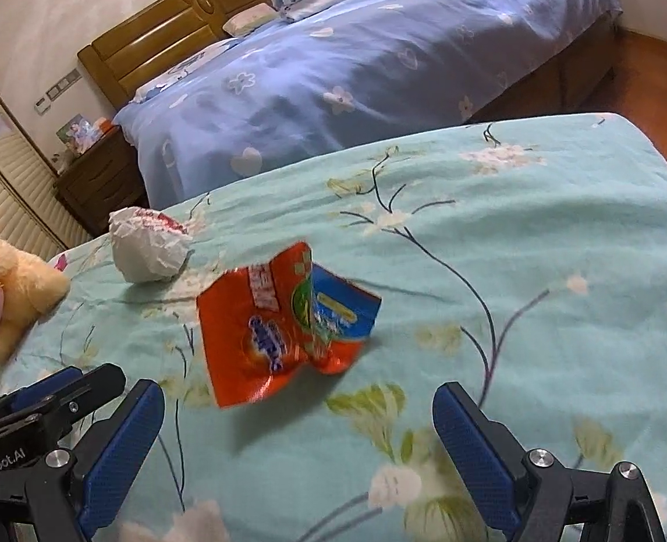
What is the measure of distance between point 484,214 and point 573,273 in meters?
0.059

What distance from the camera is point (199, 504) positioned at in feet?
0.410

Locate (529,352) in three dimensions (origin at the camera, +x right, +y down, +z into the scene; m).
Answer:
(0.077, 0.030, 0.122)

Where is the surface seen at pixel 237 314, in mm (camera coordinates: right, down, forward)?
(-39, 18, 141)

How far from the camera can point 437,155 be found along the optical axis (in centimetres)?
22.5

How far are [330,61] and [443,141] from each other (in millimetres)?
275

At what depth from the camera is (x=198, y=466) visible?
0.457 feet

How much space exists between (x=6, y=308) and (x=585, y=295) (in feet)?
1.798

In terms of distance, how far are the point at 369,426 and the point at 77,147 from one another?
7.105 feet

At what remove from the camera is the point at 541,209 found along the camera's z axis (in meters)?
0.161

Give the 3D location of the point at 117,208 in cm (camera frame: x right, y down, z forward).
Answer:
(-121.7, -36.9, 175.8)

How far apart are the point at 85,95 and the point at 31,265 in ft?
6.485

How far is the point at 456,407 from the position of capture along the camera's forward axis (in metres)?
0.098

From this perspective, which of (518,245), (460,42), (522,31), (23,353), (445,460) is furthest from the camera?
(522,31)

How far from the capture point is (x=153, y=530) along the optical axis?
0.120 m

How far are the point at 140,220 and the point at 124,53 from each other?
84.90 inches

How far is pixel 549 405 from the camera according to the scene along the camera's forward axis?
10.5cm

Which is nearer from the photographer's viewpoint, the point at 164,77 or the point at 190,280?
the point at 190,280

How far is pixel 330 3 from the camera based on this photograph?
48.14 inches

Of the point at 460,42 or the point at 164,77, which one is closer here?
the point at 460,42

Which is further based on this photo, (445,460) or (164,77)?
(164,77)

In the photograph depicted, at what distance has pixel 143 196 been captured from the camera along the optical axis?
1.819 metres

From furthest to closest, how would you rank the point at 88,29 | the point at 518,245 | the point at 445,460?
the point at 88,29, the point at 518,245, the point at 445,460
